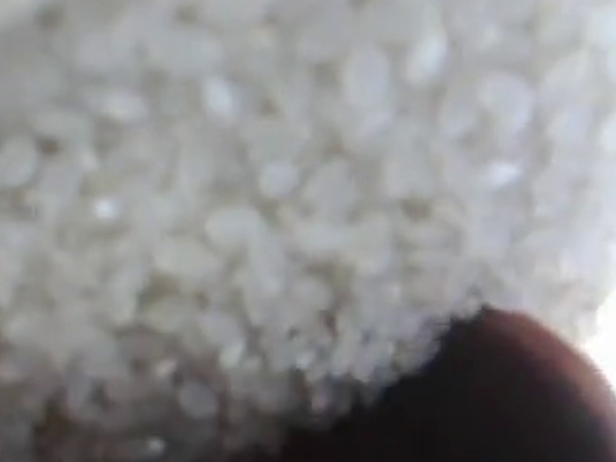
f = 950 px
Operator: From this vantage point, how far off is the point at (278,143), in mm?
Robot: About 72 millimetres.
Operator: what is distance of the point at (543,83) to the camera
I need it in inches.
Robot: About 3.1 inches.
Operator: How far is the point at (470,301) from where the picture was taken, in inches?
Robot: About 3.6 inches.
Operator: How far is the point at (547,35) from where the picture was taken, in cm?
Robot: About 7.6 centimetres.
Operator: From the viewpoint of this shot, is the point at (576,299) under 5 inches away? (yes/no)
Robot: Yes.
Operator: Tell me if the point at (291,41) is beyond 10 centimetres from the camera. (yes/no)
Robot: No.
